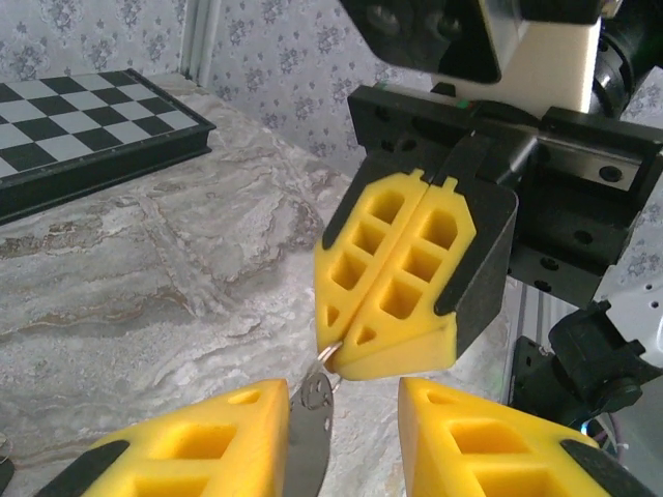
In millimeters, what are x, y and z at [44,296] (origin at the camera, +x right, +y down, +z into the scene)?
(-259, 42, 357)

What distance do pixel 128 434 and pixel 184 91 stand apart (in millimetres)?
762

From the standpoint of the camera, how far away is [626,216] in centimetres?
12.1

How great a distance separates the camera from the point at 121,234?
43.8 centimetres

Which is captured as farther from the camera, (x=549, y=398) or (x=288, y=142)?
(x=288, y=142)

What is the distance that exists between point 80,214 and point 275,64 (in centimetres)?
47.3

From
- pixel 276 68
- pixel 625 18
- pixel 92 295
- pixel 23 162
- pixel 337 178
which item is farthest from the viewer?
pixel 276 68

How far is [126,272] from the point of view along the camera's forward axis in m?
0.41

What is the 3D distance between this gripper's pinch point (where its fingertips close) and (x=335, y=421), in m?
0.30

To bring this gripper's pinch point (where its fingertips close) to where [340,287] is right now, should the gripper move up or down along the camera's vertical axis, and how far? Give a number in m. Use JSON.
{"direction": "up", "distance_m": 0.023}

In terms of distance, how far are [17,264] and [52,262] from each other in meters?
0.03

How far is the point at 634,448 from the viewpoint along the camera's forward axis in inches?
18.90

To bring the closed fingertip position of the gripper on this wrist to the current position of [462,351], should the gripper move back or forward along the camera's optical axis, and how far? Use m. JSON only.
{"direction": "forward", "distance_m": 0.038}

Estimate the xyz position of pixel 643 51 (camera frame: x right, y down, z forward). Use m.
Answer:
(0.125, -0.081, 0.164)

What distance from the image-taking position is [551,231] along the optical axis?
0.453 ft

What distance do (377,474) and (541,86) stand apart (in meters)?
0.34

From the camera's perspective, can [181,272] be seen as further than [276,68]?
No

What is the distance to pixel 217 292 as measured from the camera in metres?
0.43

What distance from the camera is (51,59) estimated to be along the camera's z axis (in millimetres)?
571

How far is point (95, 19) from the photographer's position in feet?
1.96

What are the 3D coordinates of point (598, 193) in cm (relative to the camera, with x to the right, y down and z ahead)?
(8.1, -1.7, 12.4)

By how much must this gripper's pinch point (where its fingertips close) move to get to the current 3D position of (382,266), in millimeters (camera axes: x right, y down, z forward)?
(13, -30, 29)

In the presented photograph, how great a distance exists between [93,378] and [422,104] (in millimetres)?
329

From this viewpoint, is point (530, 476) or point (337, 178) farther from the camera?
point (337, 178)

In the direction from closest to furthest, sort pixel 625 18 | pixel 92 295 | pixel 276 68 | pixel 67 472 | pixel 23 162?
pixel 67 472, pixel 625 18, pixel 92 295, pixel 23 162, pixel 276 68

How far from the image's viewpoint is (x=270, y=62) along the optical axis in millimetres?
758

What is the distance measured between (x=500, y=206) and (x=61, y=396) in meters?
0.34
